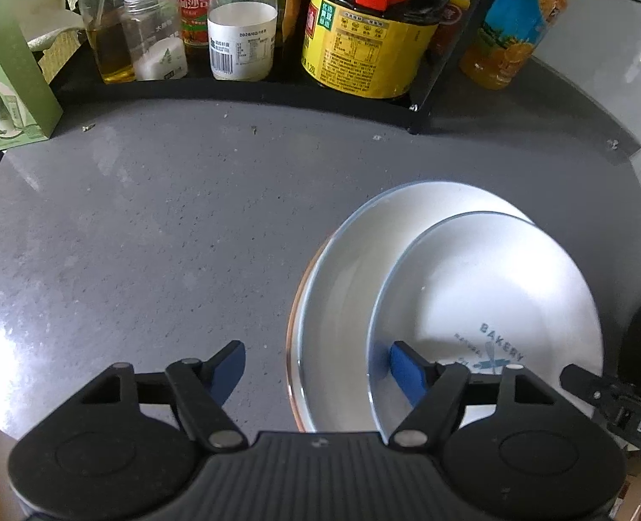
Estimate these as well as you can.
Estimate the distance that separates the grey speckled countertop at (160, 225) and point (504, 147). In cm, please.
33.5
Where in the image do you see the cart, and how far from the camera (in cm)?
cart not visible
